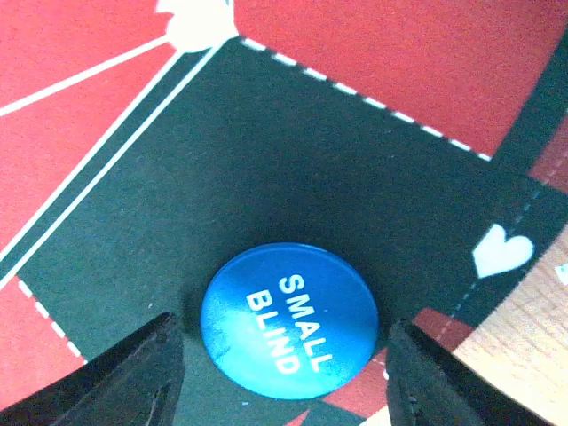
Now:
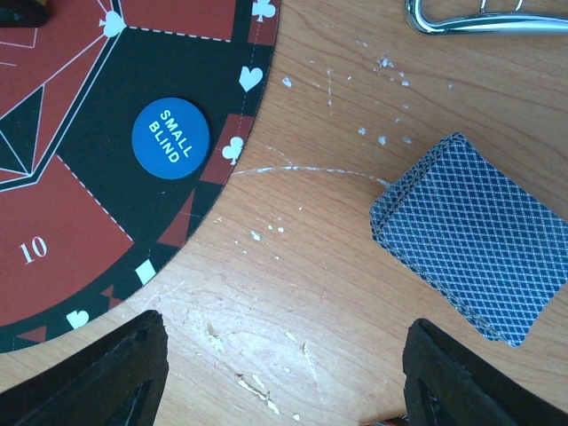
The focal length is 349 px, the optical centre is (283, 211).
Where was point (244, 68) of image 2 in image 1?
[495, 230]
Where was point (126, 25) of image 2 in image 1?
[237, 32]
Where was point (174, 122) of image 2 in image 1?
[307, 303]
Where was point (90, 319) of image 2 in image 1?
out of view
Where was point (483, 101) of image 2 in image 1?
out of view
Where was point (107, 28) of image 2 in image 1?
[178, 27]
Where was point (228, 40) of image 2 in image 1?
[486, 155]
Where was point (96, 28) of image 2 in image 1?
[149, 15]
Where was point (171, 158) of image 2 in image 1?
[282, 366]
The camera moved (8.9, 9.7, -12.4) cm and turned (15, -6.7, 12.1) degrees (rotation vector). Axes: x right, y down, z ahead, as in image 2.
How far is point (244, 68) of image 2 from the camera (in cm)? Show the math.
Match in image 1: (495, 230)
Lens distortion: small
Corrected for the turn = (495, 230) rotated by (-15, 6.7, -12.1) degrees = (573, 274)
Disparity in x = 573 - 244 = 329 px
Pixels from centre = 573 - 283 = 290 px
Depth = (focal length * move right - pixels from centre * move ahead) / disparity = (349 * 8.9 - 290 * (-12.4)) / 329 = (3106.1 - (-3596)) / 329 = 6702.1 / 329 = 20.4 cm
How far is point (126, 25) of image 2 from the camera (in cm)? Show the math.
Match in image 1: (237, 32)
Lens distortion: small
Corrected for the turn = (237, 32) rotated by (-15, 6.7, -12.1) degrees = (256, 145)
Disparity in x = 256 - 126 = 130 px
Pixels from centre = 256 - 283 = -27 px
Depth = (focal length * move right - pixels from centre * move ahead) / disparity = (349 * 8.9 - (-27) * (-12.4)) / 130 = (3106.1 - 334.8) / 130 = 2771.3 / 130 = 21.3 cm
